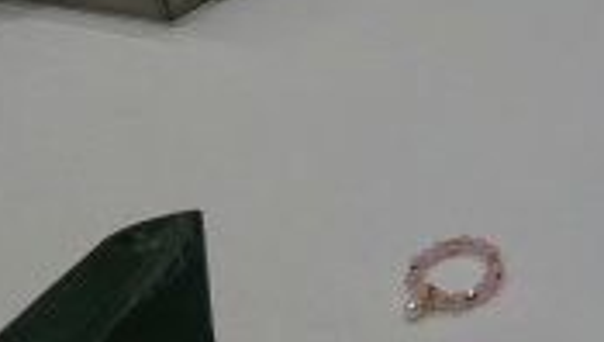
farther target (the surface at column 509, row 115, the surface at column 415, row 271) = The surface at column 509, row 115
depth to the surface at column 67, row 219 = 26.0 cm
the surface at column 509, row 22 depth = 33.0 cm
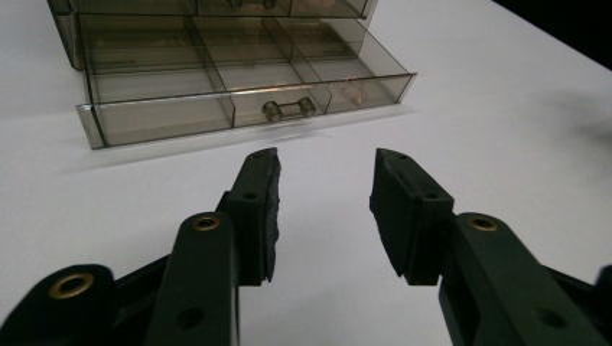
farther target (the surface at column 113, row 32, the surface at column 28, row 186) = The surface at column 113, row 32
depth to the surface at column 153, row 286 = 7.0 cm
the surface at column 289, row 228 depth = 16.5 cm
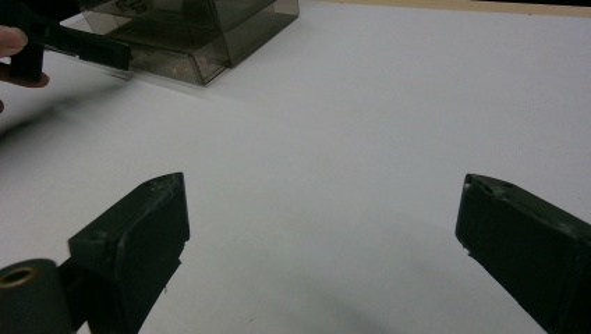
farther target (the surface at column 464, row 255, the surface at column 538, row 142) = The surface at column 538, row 142
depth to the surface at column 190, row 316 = 14.0 cm
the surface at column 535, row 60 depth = 24.4 cm
